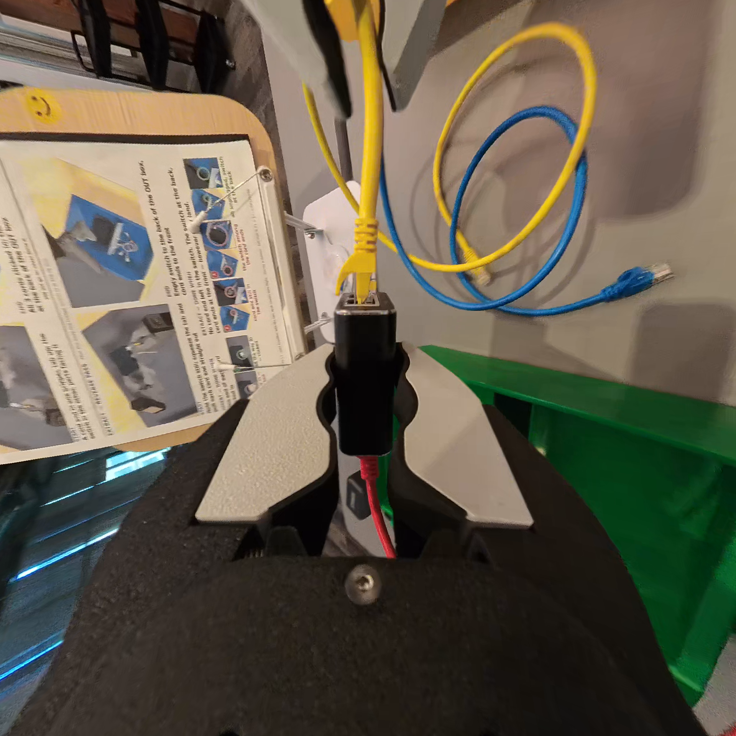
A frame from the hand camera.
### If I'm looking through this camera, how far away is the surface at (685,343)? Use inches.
8.3 in

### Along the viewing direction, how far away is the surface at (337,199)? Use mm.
442 mm

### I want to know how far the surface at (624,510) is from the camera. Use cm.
26.6 cm

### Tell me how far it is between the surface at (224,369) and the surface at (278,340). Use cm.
6.8 cm

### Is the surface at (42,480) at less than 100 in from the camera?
No

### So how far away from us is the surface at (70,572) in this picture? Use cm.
374.0 cm

